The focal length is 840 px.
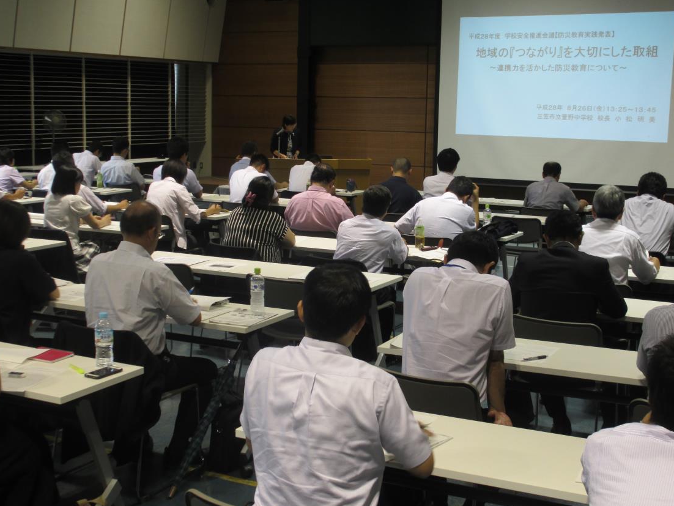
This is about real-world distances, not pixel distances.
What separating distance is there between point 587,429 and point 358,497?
273 cm

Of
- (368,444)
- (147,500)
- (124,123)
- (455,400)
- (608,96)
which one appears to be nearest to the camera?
(368,444)

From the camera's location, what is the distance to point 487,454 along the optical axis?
8.32 ft

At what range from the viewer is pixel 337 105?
42.2ft

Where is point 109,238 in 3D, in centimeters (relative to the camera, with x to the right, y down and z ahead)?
(-200, -12, 741)

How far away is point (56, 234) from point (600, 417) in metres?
3.88

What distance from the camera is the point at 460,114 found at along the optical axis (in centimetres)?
1167

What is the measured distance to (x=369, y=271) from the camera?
18.1 ft

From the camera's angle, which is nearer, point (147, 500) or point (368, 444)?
point (368, 444)

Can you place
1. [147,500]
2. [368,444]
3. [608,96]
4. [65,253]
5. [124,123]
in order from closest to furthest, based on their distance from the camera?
[368,444]
[147,500]
[65,253]
[608,96]
[124,123]

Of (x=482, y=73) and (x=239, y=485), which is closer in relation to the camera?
(x=239, y=485)

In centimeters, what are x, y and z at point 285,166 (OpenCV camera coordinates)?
(-67, -112, 1080)

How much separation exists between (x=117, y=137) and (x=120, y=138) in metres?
1.24

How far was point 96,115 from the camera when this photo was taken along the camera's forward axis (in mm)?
12261

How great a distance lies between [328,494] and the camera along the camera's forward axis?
214 cm

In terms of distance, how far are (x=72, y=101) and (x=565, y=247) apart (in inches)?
360

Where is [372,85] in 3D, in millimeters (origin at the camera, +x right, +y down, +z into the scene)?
(539, -2523, 12562)

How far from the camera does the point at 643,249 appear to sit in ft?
16.7

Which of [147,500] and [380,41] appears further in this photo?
[380,41]

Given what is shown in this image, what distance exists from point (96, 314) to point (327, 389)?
6.34 ft

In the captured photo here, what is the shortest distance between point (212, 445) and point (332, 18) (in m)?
9.57

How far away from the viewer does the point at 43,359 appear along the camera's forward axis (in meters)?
3.40

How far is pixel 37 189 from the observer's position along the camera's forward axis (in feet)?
29.7
